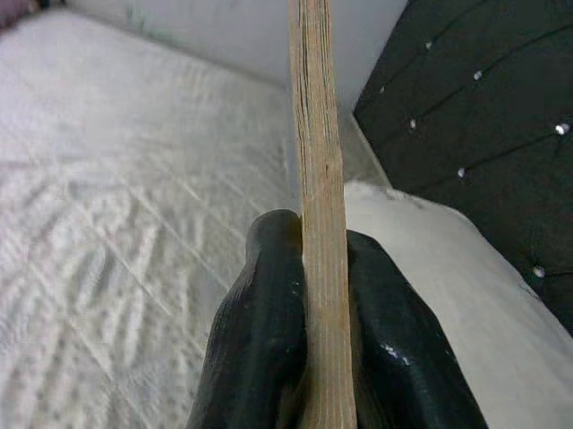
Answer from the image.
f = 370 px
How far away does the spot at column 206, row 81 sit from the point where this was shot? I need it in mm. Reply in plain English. The depth of the spot at column 206, row 81 is 1132 mm.
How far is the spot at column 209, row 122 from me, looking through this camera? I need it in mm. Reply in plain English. The depth of the spot at column 209, row 122 is 940 mm.
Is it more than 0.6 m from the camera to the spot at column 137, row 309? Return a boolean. false
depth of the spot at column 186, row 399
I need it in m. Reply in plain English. The spot at column 186, row 399 has a depth from the camera of 0.412 m.
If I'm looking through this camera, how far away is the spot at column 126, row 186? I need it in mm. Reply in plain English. The estimated depth of the spot at column 126, row 186 from the camera is 642 mm.
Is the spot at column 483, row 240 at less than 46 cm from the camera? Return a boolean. false
